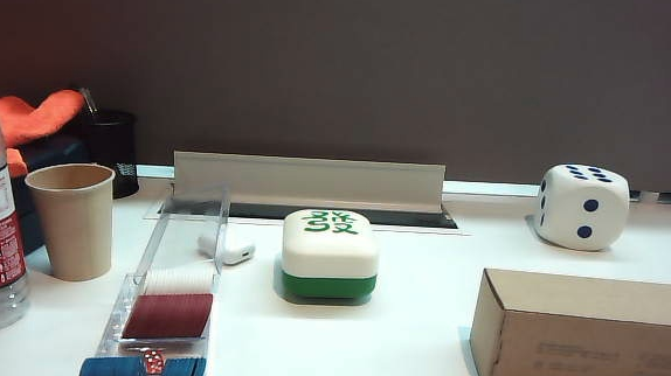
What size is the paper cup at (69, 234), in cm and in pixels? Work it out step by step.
Actual size: about 11.0 cm
Endpoints: (69, 164), (69, 280)
Size in the image = 280 - 164 = 116 px
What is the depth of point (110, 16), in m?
0.67
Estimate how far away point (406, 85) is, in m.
0.71
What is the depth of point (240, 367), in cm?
39.0
